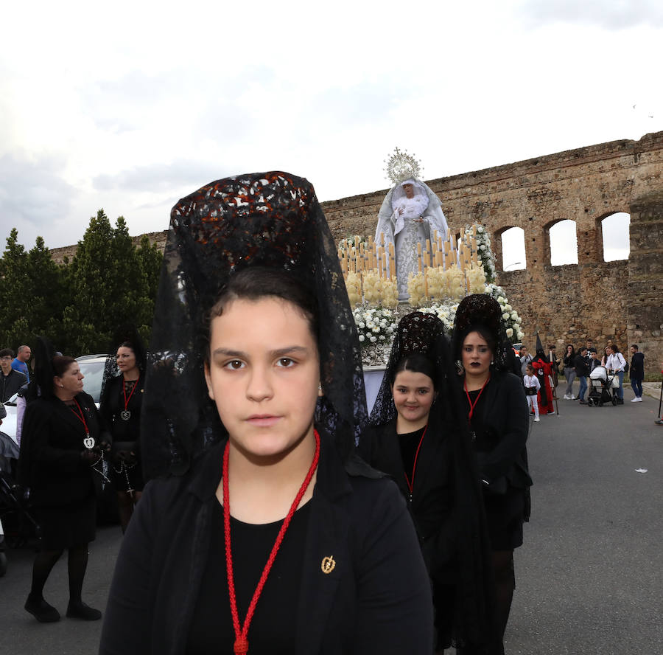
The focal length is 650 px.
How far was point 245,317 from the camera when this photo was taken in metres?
1.42

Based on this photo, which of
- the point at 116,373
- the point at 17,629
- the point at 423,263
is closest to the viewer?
the point at 17,629

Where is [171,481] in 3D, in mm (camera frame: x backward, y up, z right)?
(-1541, -363, -379)

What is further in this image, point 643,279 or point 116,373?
point 643,279

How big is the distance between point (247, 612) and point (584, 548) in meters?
5.04

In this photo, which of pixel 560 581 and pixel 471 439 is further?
pixel 560 581

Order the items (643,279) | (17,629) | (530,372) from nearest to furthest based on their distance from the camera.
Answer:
(17,629), (530,372), (643,279)

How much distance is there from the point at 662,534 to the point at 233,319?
5760mm

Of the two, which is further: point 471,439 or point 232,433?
point 471,439

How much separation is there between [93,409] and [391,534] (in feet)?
13.8

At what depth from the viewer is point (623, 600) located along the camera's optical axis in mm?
4473

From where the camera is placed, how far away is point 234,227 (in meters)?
1.53

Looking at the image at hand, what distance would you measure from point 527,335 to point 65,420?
2345 centimetres

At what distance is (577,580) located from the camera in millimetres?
4898

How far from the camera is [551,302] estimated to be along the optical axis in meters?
25.5

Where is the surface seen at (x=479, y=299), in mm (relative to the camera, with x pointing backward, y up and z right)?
(-3984, 169, 902)

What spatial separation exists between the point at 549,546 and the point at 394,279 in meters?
3.45

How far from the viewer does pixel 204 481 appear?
150 cm

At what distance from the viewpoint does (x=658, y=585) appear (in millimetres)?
4699

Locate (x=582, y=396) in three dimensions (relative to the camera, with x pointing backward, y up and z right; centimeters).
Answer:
(-1777, -188, 683)

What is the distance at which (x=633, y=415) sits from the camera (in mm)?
14109

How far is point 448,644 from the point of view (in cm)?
322

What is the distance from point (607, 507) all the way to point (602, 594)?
2527 mm
